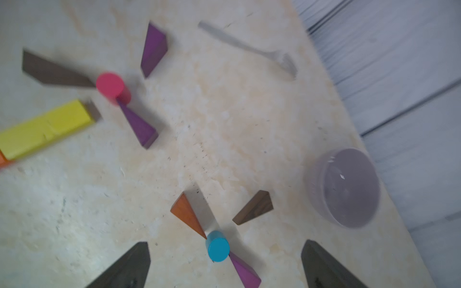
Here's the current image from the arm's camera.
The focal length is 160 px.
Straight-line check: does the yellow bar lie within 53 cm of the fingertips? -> Yes.
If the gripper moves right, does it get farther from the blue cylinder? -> Yes.
